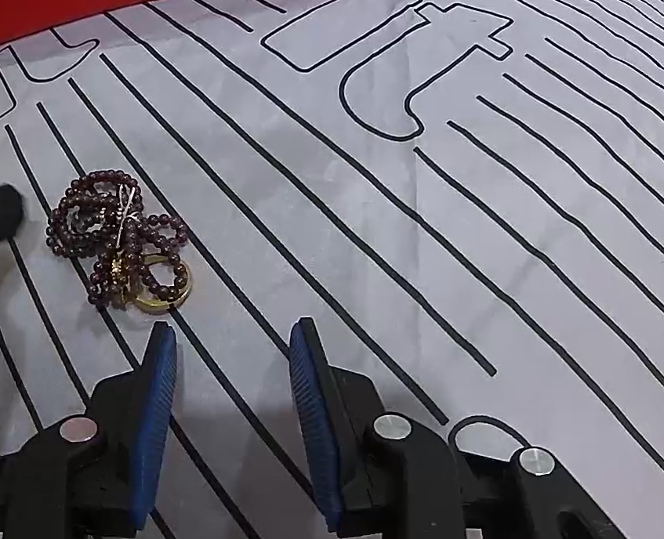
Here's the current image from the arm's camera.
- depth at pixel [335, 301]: 13.7 centimetres
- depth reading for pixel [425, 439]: 8.0 centimetres
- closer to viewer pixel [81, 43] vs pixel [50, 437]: Pixel [50, 437]
